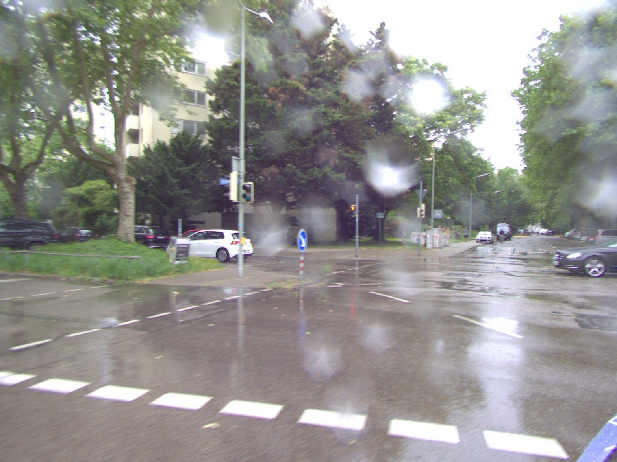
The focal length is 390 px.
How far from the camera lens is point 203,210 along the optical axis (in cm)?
2975

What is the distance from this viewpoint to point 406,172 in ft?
94.6

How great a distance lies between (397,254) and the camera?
23.6m

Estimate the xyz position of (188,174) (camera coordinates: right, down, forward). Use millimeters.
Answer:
(-8899, -4030, 28981)

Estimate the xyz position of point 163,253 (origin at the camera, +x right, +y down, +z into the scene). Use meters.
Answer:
(-6.09, 0.89, 16.36)

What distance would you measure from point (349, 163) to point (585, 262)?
51.5 ft

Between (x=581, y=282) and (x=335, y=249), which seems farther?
(x=335, y=249)

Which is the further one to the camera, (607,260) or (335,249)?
(335,249)

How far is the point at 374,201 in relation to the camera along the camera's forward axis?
29.6 metres

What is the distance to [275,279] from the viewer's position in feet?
37.8

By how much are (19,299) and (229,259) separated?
946cm

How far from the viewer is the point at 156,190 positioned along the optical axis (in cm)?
2771

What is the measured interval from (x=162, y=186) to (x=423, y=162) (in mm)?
20669

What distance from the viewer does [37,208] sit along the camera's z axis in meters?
49.1

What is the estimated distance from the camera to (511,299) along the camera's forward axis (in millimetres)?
8339

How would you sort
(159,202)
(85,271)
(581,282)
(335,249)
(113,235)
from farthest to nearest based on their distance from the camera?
(159,202), (335,249), (113,235), (85,271), (581,282)

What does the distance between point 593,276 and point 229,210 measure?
26662 millimetres

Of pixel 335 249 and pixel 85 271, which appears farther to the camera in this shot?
pixel 335 249

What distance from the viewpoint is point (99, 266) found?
11724mm

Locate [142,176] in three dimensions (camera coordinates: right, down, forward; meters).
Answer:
(-12.29, -3.91, 28.85)

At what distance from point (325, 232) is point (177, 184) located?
1903 cm

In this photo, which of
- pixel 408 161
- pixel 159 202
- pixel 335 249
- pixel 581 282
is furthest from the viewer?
pixel 408 161

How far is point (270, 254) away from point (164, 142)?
13880 millimetres
